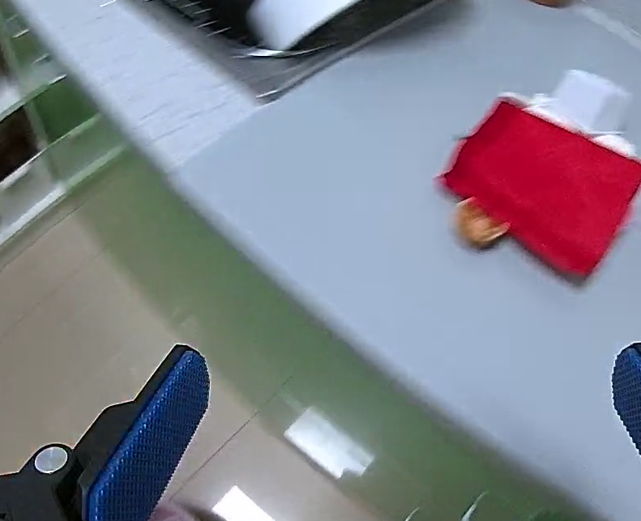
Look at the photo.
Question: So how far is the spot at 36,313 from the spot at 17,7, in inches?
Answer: 35.4 inches

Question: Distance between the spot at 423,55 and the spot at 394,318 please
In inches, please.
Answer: 10.4 inches

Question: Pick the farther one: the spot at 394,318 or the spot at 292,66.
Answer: the spot at 292,66

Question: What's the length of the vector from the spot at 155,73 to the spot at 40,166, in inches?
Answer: 37.6 inches

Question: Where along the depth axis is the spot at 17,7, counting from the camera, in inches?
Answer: 18.6 inches

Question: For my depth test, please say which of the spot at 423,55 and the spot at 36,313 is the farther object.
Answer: the spot at 36,313

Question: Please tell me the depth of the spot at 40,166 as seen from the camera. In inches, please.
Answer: 44.9 inches

